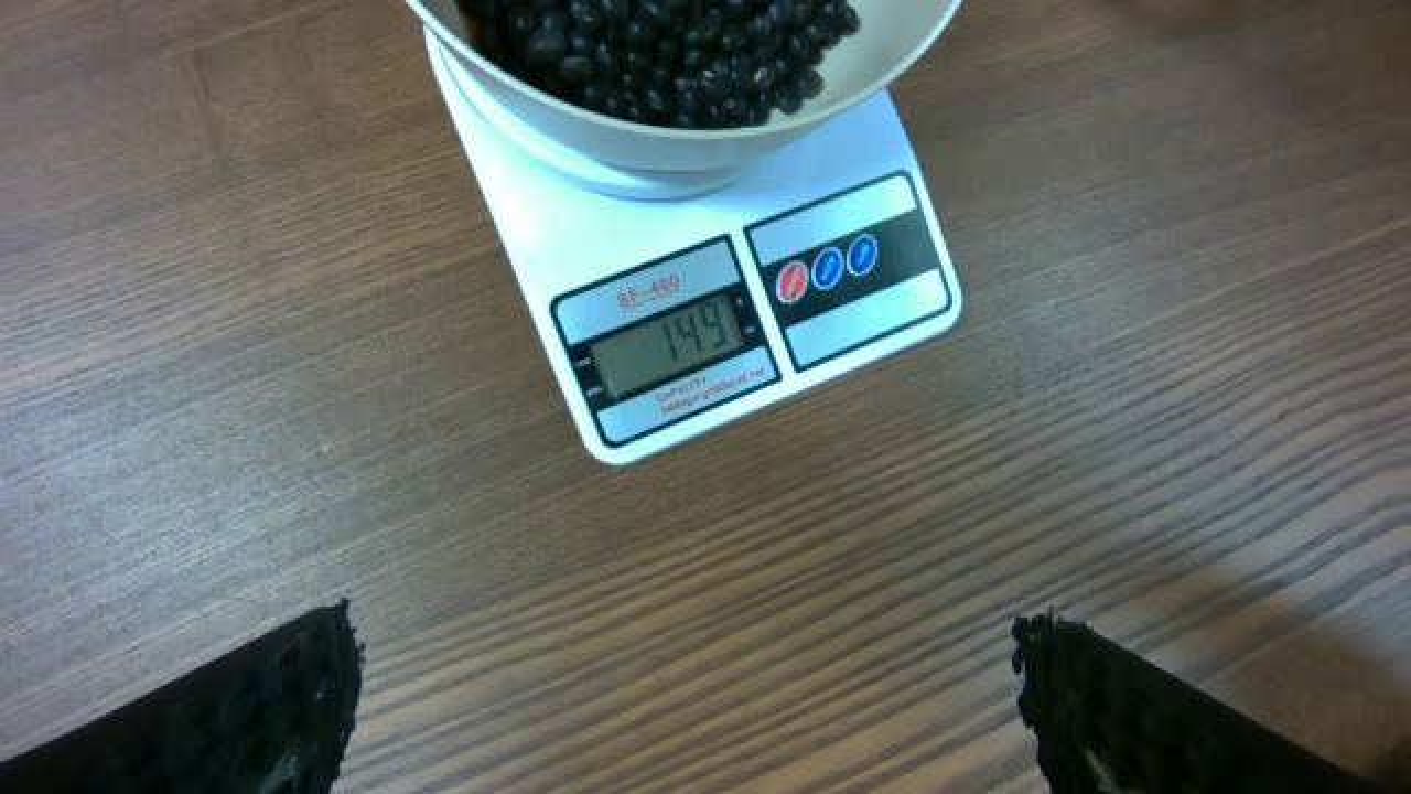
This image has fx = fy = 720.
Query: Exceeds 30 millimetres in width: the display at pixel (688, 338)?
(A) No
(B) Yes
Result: (A) No
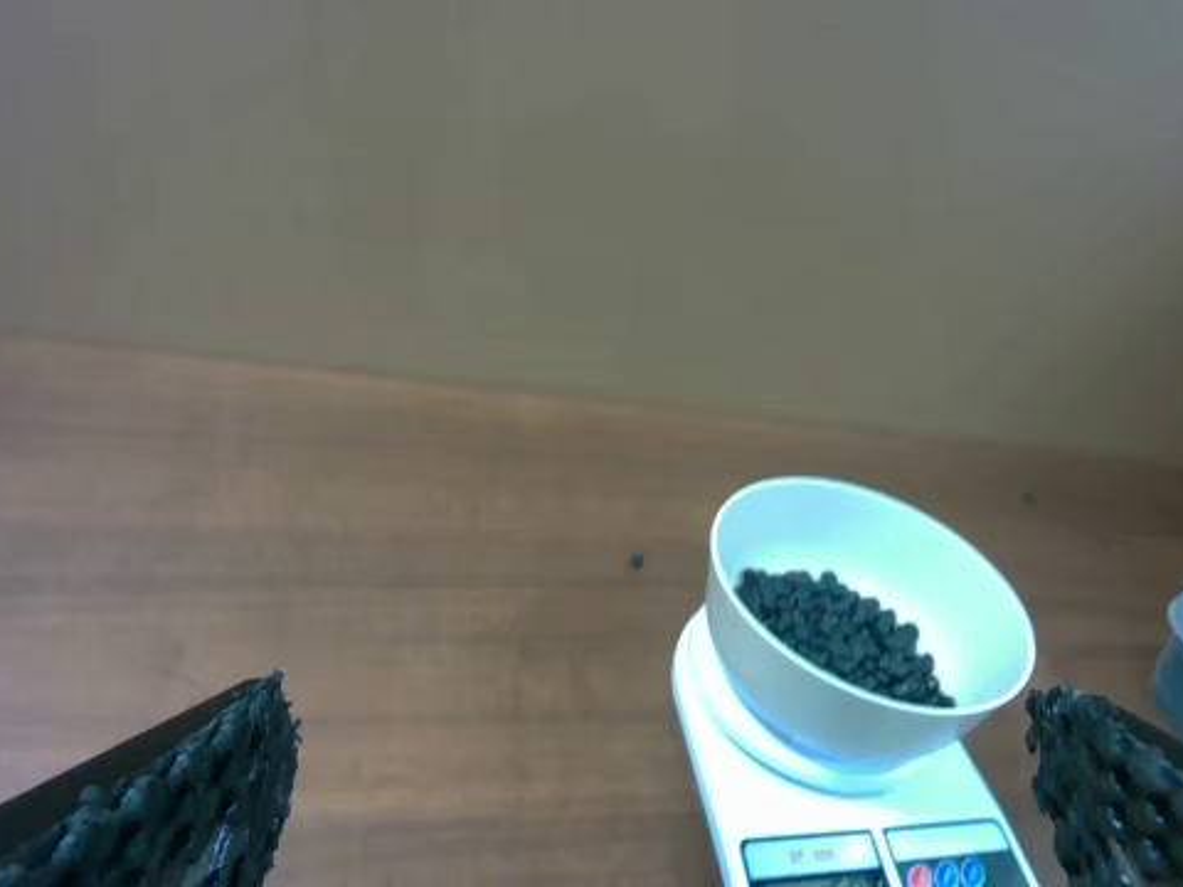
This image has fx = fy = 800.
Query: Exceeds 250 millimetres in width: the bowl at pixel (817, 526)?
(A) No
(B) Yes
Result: (A) No
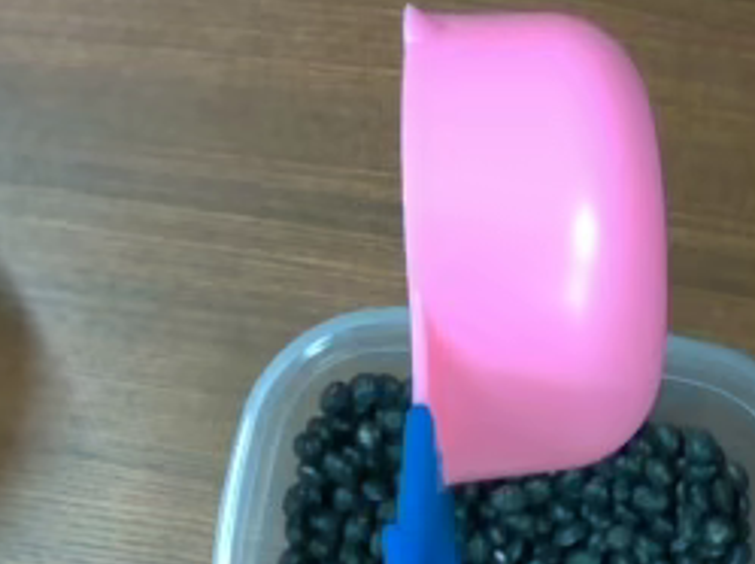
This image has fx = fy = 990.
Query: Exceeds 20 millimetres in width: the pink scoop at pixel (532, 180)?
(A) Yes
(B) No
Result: (A) Yes
